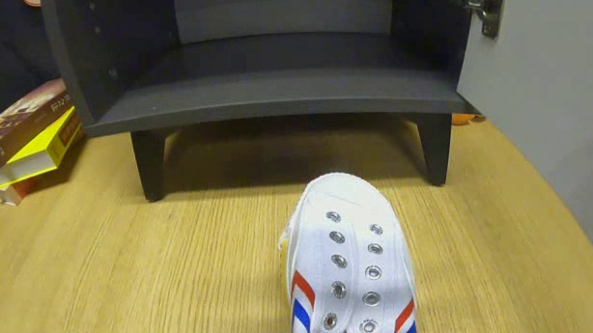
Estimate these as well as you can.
1. Please estimate how far the white shoe at (352, 277) lies from point (298, 273). [centimetres] Format: JSON
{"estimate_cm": 2.7}
2. Let me check the distance from the dark grey shoe cabinet at (273, 89) to the wooden tabletop at (109, 306). [centimetres] Format: JSON
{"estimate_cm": 25.6}
3. The dark grey shoe cabinet at (273, 89) is further than the white shoe at (352, 277) by how much? [centimetres] Format: JSON
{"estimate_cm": 11.4}
4. Which of the two, point (44, 165) or the wooden tabletop at (109, 306), is further from the camera? Format: JSON
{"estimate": "point (44, 165)"}
5. Is point (476, 176) at less than 10 cm from the camera? Format: JSON
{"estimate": false}
6. In terms of distance from the camera, does point (298, 273) exceed point (494, 42)? Format: JSON
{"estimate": false}
7. Which is closest to the camera between point (294, 185) and point (551, 160)? Format: JSON
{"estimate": "point (551, 160)"}
